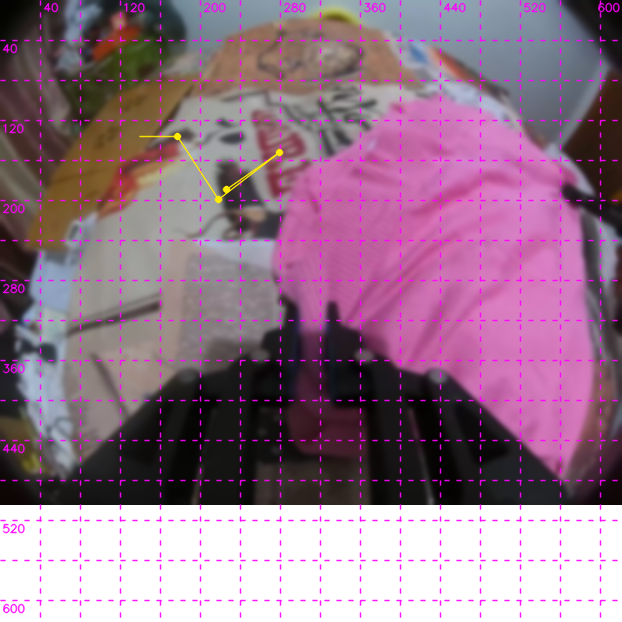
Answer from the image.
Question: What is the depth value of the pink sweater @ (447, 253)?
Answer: 131 mm

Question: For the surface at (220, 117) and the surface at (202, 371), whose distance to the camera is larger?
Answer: the surface at (220, 117)

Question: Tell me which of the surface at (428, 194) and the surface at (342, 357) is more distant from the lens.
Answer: the surface at (428, 194)

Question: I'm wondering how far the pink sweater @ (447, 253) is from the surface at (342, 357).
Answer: 97 mm

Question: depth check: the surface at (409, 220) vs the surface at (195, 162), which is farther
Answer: the surface at (195, 162)

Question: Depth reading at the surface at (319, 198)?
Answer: 144 mm

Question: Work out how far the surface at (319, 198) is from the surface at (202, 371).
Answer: 124 mm

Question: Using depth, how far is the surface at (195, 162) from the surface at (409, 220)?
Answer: 180 mm

